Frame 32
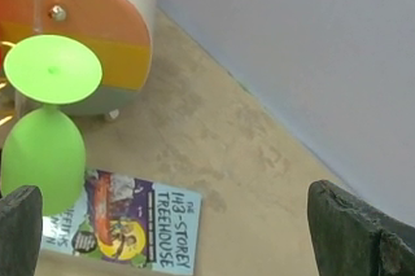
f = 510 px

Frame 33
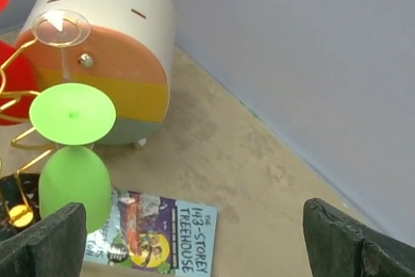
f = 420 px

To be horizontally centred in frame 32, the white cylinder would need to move right.
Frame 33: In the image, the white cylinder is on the left.
